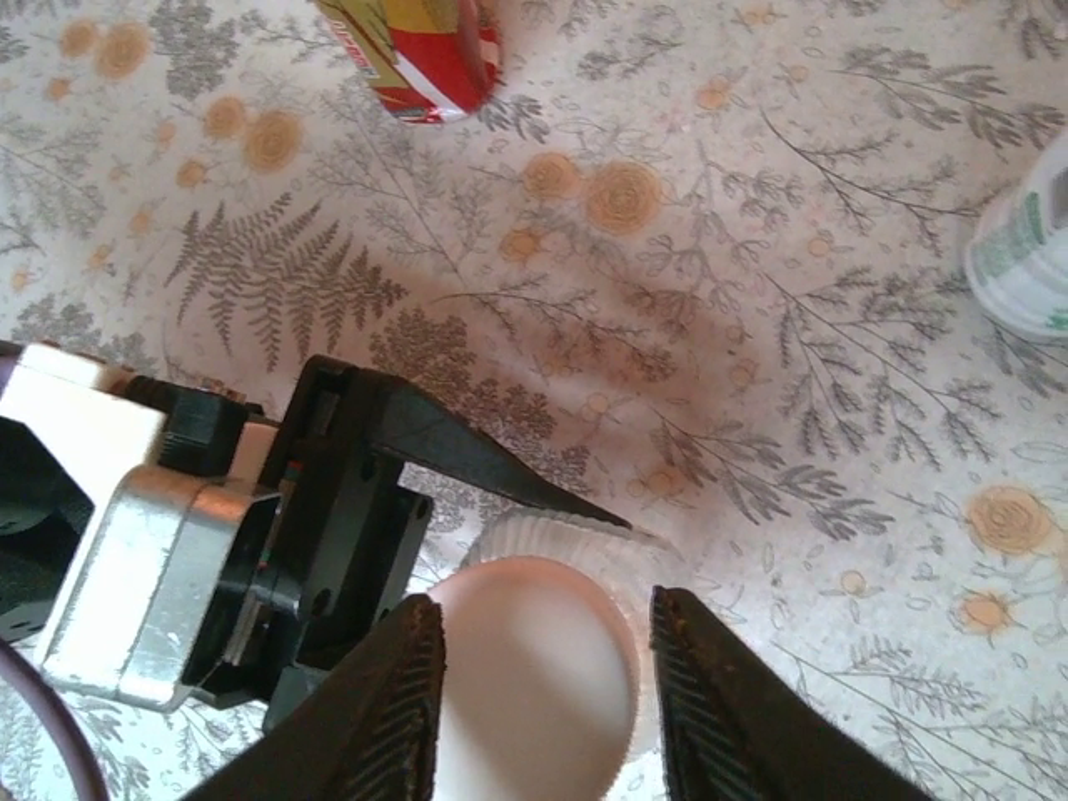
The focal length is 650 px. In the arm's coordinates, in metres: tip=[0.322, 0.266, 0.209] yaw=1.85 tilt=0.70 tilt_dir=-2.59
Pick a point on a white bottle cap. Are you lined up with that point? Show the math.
White bottle cap: pixel (539, 668)
Going straight down, the gripper lands at: (560, 617)
Error right in the image ≈ -0.003 m
Error up in the image ≈ -0.007 m
Image right, in the arm's axes = (cos(yaw), sin(yaw)) = (cos(1.85), sin(1.85)) = (-0.276, 0.961)
Image up, in the arm's axes = (-sin(yaw), cos(yaw)) = (-0.961, -0.276)
Move = error right × image right + error up × image up = -0.003 × (-0.276, 0.961) + (-0.007) × (-0.961, -0.276) = (0.008, -0.001) m
Goal = tip + move = (0.322, 0.266) + (0.008, -0.001) = (0.330, 0.265) m
Distance to move = √(0.008² + (-0.001)²) = 0.008 m
Lined up (within 0.02 m)? 0.008 < 0.02, so yes
